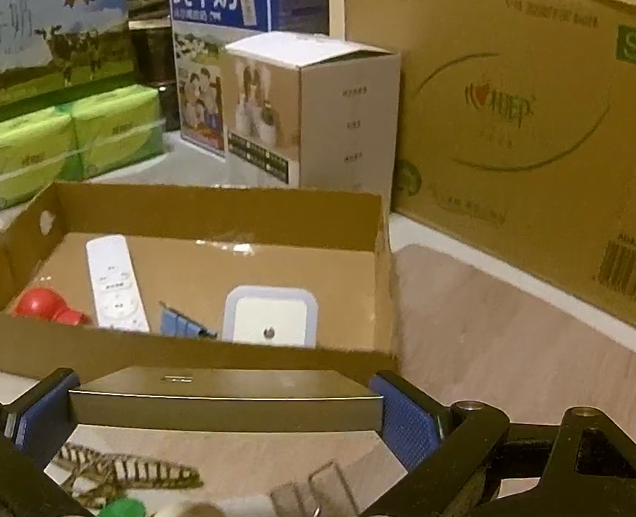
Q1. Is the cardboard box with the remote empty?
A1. No, it has items inside.

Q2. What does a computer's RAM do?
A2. It temporarily holds the data and programs the computer is using.

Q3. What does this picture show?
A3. A gripper holds a flat, shiny case in front of an open cardboard box containing a white remote and other small items, with more boxes and green packages behind.

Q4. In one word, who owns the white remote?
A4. Unknown

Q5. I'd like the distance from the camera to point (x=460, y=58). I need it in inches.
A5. Point (x=460, y=58) sits about 17.8 inches away.

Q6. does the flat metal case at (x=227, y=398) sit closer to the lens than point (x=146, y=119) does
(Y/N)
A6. Y

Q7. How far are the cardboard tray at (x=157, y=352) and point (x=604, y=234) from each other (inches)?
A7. Approximately 14.9 inches.

